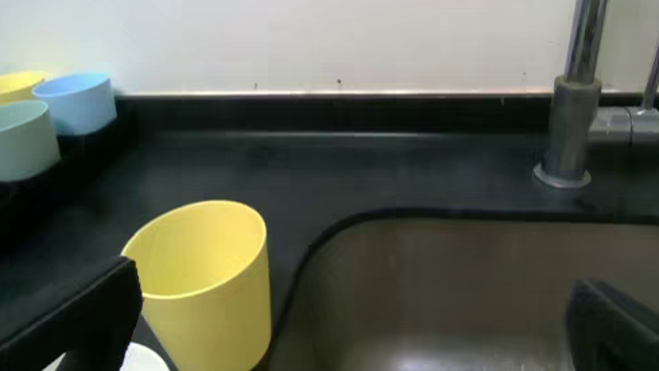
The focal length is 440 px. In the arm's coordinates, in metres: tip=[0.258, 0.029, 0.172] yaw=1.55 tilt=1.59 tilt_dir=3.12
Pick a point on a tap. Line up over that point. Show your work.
Tap: pixel (592, 38)
Going straight down, the gripper lands: below the image
Error right in the image ≈ 0.181 m
Error up in the image ≈ 0.275 m
Image right, in the arm's axes = (cos(yaw), sin(yaw)) = (cos(1.55), sin(1.55)) = (0.021, 1.000)
Image up, in the arm's axes = (-sin(yaw), cos(yaw)) = (-1.000, 0.021)
Move = error right · image right + error up · image up = 0.181 · (0.021, 1.000) + 0.275 · (-1.000, 0.021) = (-0.271, 0.187) m
New position = tip + move = (0.258, 0.029) + (-0.271, 0.187) = (-0.013, 0.216) m
Length of the move = √((-0.271)² + 0.187²) = 0.329 m
Lined up before moving (within 0.02 m)? 0.329 ≥ 0.02, so no
